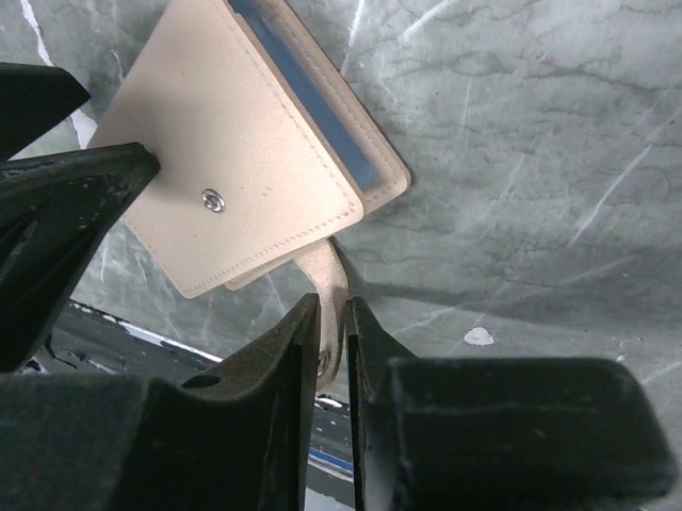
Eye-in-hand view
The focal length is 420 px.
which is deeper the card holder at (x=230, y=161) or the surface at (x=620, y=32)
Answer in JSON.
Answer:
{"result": "card holder at (x=230, y=161)"}
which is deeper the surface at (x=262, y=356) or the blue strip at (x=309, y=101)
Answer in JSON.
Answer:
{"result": "blue strip at (x=309, y=101)"}
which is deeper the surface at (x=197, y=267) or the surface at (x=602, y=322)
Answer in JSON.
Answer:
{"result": "surface at (x=197, y=267)"}
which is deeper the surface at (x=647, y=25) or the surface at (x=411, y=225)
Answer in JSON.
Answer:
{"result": "surface at (x=411, y=225)"}
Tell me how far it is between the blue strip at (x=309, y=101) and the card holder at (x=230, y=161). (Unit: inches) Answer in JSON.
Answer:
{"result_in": 1.2}
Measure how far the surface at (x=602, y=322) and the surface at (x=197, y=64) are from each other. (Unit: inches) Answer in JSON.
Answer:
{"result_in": 5.4}
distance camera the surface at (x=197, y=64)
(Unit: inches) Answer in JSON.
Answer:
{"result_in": 4.3}
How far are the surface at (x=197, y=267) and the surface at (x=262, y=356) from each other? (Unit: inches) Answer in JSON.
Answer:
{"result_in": 3.4}
